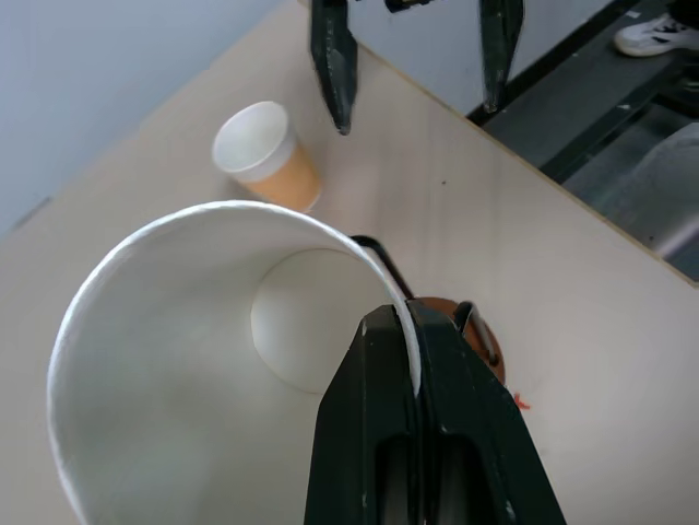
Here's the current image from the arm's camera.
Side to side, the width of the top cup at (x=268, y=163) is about 2 in.
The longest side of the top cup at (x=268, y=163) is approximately 4 in.
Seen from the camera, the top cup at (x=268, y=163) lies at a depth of 13 in.
